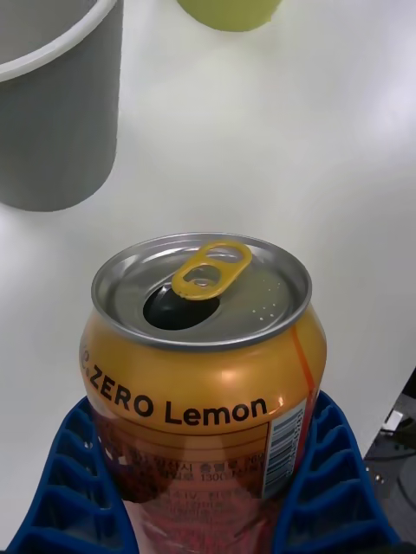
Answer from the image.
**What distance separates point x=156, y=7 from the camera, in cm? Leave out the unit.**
42.2

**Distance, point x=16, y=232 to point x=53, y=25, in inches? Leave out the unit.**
7.9

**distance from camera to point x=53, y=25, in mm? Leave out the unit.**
316

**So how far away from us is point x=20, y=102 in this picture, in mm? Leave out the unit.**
173

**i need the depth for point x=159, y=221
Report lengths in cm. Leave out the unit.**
38.2

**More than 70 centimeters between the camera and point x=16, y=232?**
No.

